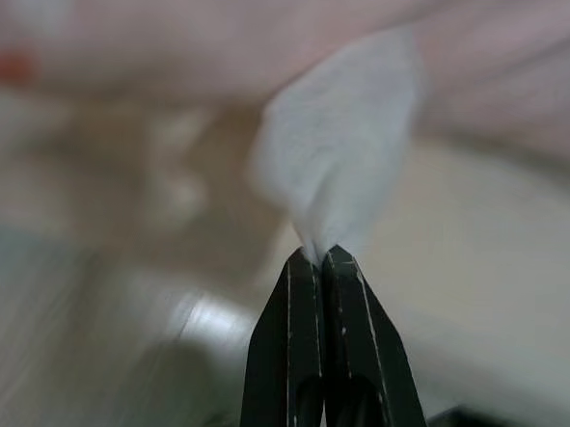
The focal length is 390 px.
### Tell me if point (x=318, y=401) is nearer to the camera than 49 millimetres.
nope

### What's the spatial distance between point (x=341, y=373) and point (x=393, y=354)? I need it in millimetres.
10 millimetres

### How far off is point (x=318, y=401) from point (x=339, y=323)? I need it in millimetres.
14 millimetres

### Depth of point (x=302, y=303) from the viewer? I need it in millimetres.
79 millimetres

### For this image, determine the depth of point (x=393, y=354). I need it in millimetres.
70 millimetres

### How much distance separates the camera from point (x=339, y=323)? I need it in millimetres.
75 millimetres

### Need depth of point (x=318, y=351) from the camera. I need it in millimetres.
71 millimetres

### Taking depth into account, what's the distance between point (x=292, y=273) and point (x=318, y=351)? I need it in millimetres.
21 millimetres

